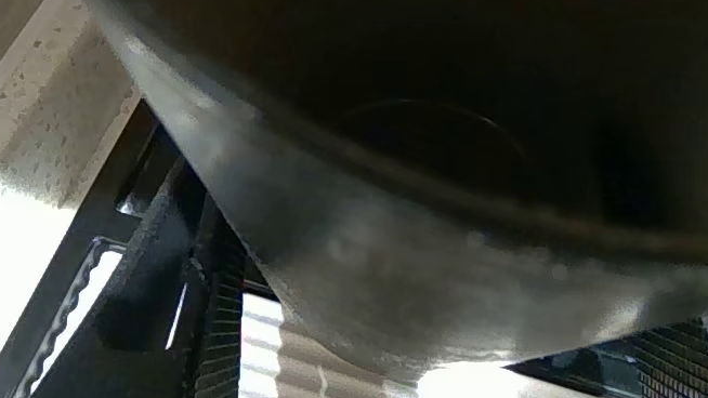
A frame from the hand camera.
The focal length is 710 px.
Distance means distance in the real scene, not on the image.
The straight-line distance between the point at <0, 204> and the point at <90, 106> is 4.0 cm.
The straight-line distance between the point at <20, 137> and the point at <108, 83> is 3.5 cm.
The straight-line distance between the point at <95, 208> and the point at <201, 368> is 8.3 cm.
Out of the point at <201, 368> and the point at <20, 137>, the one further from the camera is the point at <20, 137>.
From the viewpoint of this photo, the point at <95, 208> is 15.3 cm away.
